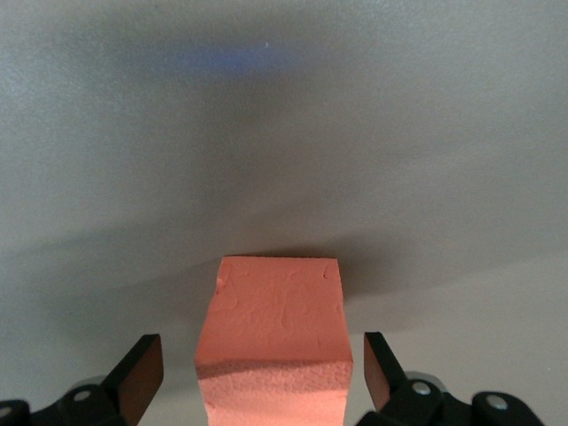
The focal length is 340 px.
Range to the block at 275,342?
roughly 12.9 centimetres

Depth estimate for the spot at pixel 180,35, please.
roughly 12.9 centimetres

Determine the distance from the block at 275,342 to the spot at pixel 201,115.
roughly 9.6 centimetres

The spot at pixel 363,83 — depth?
roughly 13.7 centimetres

Of the spot at pixel 201,115 and the spot at pixel 525,292, which one is farther from the camera?
the spot at pixel 525,292

Checking: how far is the spot at pixel 335,96 from the spot at pixel 525,292?
roughly 15.7 centimetres

